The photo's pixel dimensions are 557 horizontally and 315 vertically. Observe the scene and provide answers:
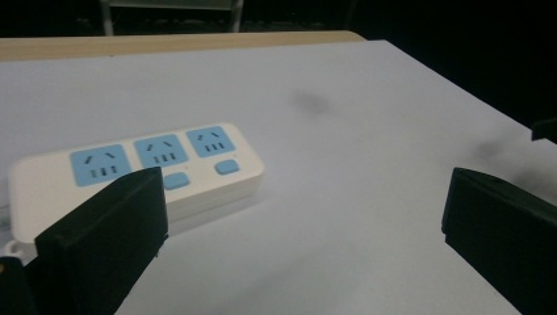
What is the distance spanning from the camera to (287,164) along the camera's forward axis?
29.9cm

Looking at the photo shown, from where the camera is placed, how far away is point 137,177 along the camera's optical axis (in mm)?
77

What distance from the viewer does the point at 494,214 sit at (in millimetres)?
70

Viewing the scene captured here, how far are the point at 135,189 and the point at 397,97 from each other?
18.92 inches

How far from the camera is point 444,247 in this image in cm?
27.3

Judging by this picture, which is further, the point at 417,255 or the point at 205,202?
the point at 417,255

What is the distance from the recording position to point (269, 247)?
0.227 meters

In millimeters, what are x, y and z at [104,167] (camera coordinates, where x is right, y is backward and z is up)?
(-124, -202, -7)

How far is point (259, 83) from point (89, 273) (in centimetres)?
36.2

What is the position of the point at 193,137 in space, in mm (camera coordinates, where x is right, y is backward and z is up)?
(-74, -247, 18)

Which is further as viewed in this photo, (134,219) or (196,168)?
(196,168)

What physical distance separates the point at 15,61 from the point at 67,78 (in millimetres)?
91

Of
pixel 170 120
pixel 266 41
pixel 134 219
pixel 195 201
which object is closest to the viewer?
pixel 134 219

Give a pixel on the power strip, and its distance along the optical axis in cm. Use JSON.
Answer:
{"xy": [130, 155], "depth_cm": 21.6}

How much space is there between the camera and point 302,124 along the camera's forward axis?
1.167 feet

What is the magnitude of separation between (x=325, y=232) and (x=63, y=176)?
0.662ft

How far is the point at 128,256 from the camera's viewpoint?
0.067 m

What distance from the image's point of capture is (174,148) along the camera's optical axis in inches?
9.10
